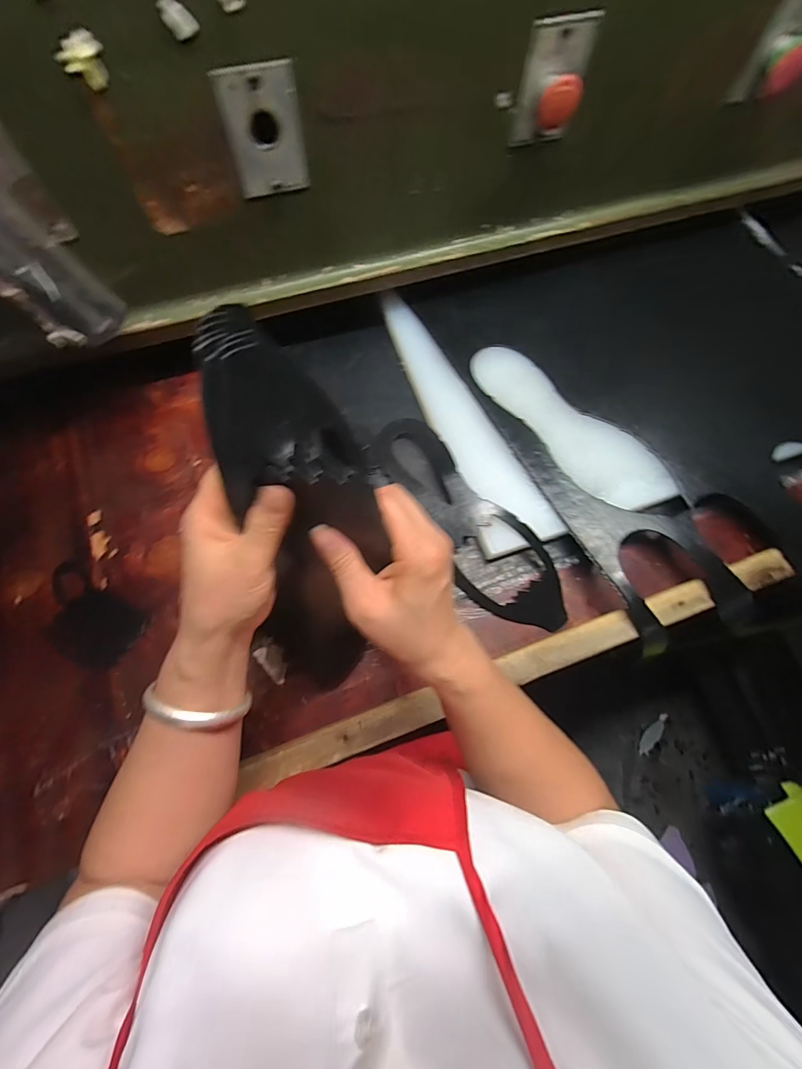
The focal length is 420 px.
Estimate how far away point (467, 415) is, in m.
0.514
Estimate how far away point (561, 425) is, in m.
0.510
